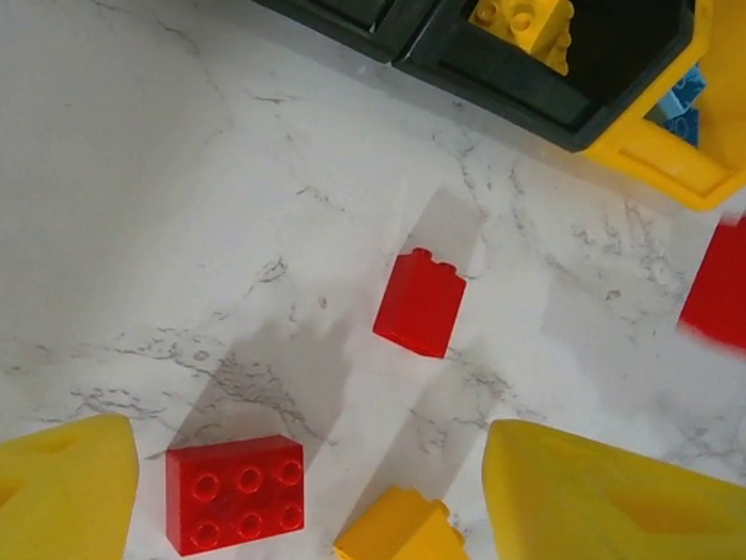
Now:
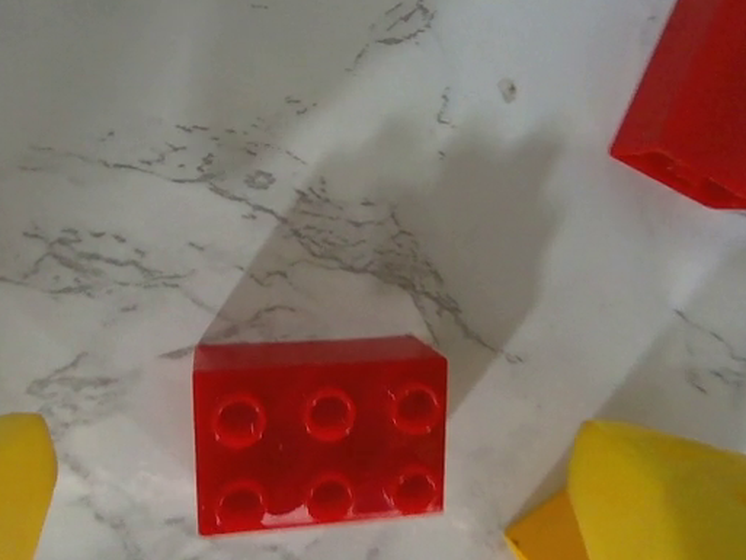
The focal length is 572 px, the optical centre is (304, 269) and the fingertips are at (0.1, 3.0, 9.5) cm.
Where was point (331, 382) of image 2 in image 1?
[250, 461]
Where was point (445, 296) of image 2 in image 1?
[296, 411]
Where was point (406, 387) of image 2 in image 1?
[285, 461]
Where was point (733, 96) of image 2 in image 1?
[423, 306]
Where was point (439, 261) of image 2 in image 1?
[293, 392]
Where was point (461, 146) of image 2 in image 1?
[301, 332]
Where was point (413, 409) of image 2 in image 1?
[289, 472]
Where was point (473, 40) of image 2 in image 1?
[305, 278]
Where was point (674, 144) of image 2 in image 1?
[401, 327]
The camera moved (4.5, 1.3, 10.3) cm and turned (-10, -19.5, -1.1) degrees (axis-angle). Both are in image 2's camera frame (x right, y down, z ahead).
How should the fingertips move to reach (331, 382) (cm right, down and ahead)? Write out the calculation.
In image 1: (250, 461)
Lens distortion: small
Corrected for the turn = (250, 461) rotated by (10, 19.5, 1.1) degrees = (444, 358)
Disparity in x = 444 - 331 = 113 px
Pixels from centre = 444 - 304 = 140 px
Depth = (focal length · move right - pixels from centre · move ahead) / disparity = (572 · 4.5 - 140 · 10.3) / 113 = (2574 - 1442) / 113 = 1132 / 113 = 10.0 cm
Right of the camera = (x - centre x) · depth / focal length = (331 - 304) · 10.0 / 572 = 0.5 cm
Down from the camera = (y - centre y) · depth / focal length = (382 - 269) · 10.0 / 572 = 2.0 cm
From the fingertips = (right, down, depth) - fingertips = (0.5, 2.0, 10.0) - (0.1, 3.0, 9.5) = (0.4, -1.0, 0.5) cm
Is that point where the fingertips would close? maybe
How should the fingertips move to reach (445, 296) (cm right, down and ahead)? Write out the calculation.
In image 1: (296, 411)
Lens distortion: small
Corrected for the turn = (296, 411) rotated by (10, 19.5, 1.1) degrees = (494, 314)
Disparity in x = 494 - 445 = 49 px
Pixels from centre = 494 - 304 = 190 px
Depth = (focal length · move right - pixels from centre · move ahead) / disparity = (572 · 4.5 - 190 · 10.3) / 49 = (2574 - 1957) / 49 = 617 / 49 = 12.6 cm
Right of the camera = (x - centre x) · depth / focal length = (445 - 304) · 12.6 / 572 = 3.1 cm
Down from the camera = (y - centre y) · depth / focal length = (296 - 269) · 12.6 / 572 = 0.6 cm
From the fingertips = (right, down, depth) - fingertips = (3.1, 0.6, 12.6) - (0.1, 3.0, 9.5) = (3.0, -2.4, 3.1) cm
Is that point where the fingertips would close? no
